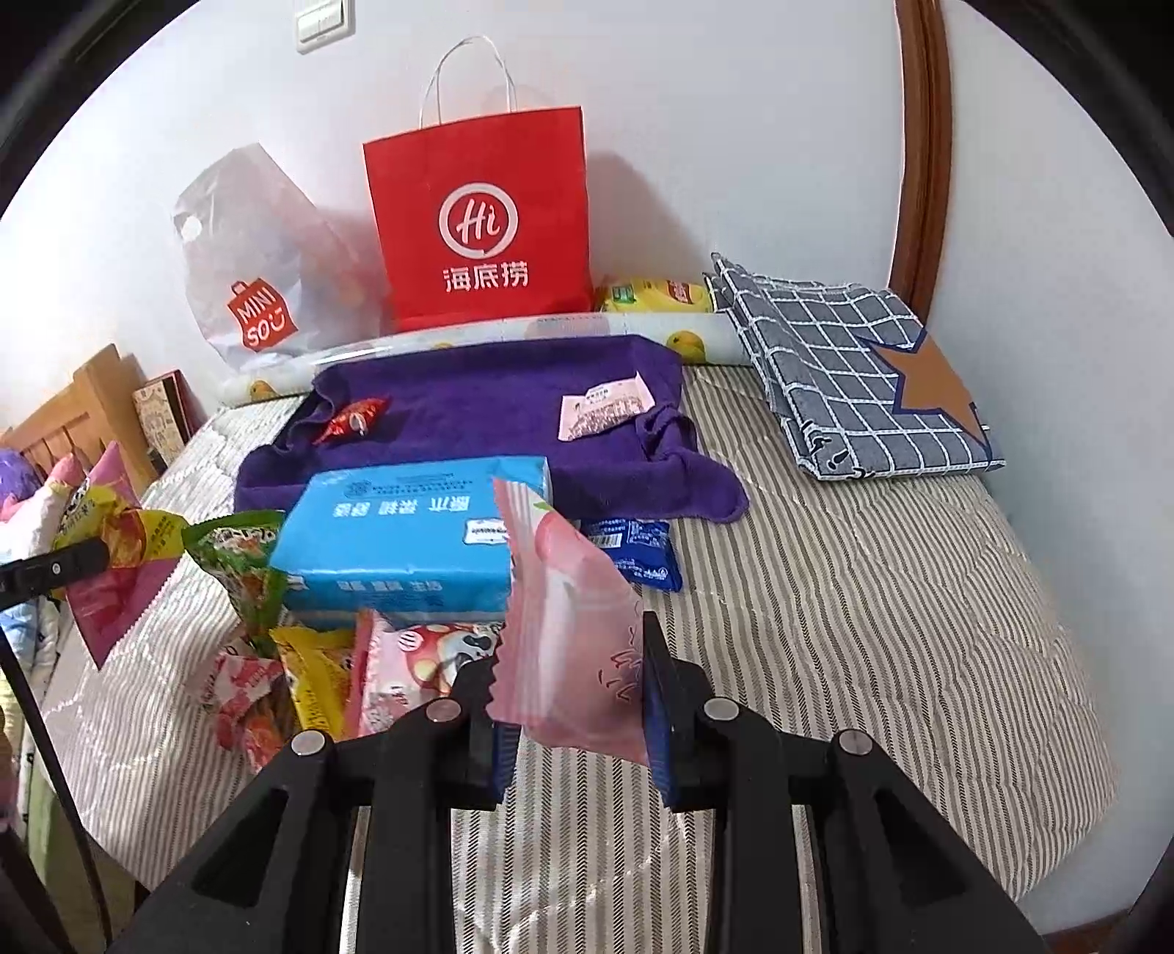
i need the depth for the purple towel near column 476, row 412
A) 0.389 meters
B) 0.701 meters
A
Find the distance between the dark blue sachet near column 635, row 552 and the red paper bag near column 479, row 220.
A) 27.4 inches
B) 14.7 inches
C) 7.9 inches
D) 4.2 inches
B
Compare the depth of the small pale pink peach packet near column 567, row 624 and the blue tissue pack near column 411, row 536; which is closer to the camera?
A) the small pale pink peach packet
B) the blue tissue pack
A
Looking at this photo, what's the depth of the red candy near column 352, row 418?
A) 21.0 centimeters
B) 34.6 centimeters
B
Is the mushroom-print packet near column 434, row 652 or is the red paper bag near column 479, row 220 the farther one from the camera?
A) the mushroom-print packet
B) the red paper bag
B
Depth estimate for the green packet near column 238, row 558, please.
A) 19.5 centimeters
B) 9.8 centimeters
A
